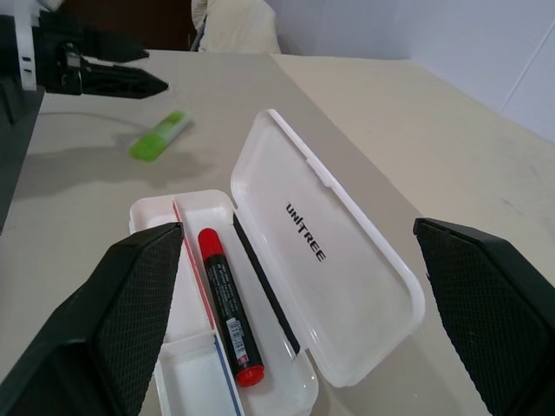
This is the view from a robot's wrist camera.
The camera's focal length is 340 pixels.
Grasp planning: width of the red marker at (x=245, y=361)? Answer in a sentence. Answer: To grasp the red marker at (x=245, y=361), the gripper must open about 0.017 metres.
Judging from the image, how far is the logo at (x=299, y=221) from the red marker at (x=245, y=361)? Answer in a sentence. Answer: A straight line from the logo at (x=299, y=221) to the red marker at (x=245, y=361) would be 0.094 metres long.
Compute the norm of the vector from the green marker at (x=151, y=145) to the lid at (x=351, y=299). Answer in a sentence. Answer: The green marker at (x=151, y=145) and the lid at (x=351, y=299) are 0.282 metres apart.
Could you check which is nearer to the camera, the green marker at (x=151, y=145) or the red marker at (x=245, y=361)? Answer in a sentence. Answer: Of the green marker at (x=151, y=145) and the red marker at (x=245, y=361), nearest the camera position is the red marker.
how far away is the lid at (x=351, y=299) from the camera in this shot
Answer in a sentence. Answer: The lid at (x=351, y=299) is at a depth of 0.191 metres.
